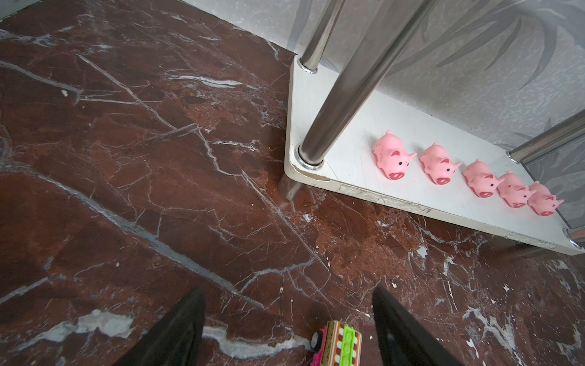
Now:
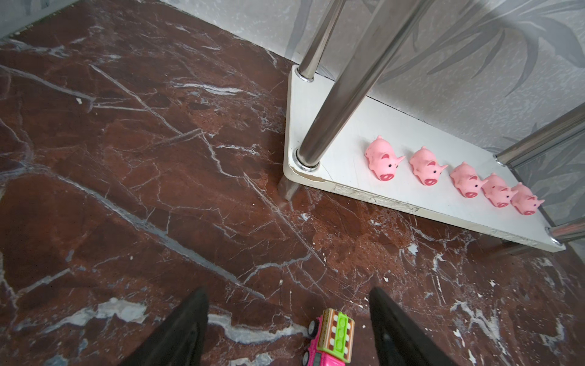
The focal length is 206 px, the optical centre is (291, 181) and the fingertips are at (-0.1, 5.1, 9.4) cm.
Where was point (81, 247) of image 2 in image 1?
[62, 253]
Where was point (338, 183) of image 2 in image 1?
[344, 182]
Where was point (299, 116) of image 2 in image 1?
[301, 110]
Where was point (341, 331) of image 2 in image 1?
[347, 346]
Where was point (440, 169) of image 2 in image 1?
[453, 167]
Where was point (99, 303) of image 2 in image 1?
[79, 316]
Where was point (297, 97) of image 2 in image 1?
[299, 90]
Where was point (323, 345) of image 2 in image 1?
[327, 362]
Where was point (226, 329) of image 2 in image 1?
[221, 343]
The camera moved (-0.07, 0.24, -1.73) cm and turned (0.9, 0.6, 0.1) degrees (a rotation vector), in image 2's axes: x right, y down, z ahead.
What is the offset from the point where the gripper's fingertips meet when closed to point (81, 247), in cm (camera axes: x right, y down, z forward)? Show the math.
In image 1: (62, 253)
Lens distortion: small
Without the rotation = (62, 253) rotated by (-0.9, -0.6, -0.1) degrees = (56, 258)
Disparity in x = 56 - 81 = -25 px
Pixels from centre = 56 - 291 = -235 px
Depth = (focal length * move right - pixels from centre * move ahead) / disparity = (206 * (-0.07) - (-235) * (-1.73)) / (-25) = (-14.42 - 406.55) / (-25) = -420.97 / (-25) = 16.8 cm
Right of the camera: about -17.2 cm
Down from the camera: about 5.0 cm
Offset = (right, down, depth) - fingertips = (-17.2, 5.0, 16.8) - (-0.1, 5.1, 9.4) = (-17.1, -0.1, 7.4) cm
Would the fingertips close on that exact spot? no
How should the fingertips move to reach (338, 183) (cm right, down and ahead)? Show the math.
In image 1: (344, 182)
Lens distortion: small
Without the rotation = (344, 182) rotated by (-0.9, -0.6, -0.1) degrees = (342, 185)
Disparity in x = 342 - 338 = 4 px, too small to triangulate
Estimated depth: about 21.6 cm
Right of the camera = (x - centre x) * depth / focal length = (338 - 291) * 21.6 / 206 = 4.9 cm
Down from the camera = (y - centre y) * depth / focal length = (183 - 181) * 21.6 / 206 = 0.2 cm
Offset = (right, down, depth) - fingertips = (4.9, 0.2, 21.6) - (-0.1, 5.1, 9.4) = (5.0, -4.9, 12.2) cm
Would the fingertips close on that exact spot? no
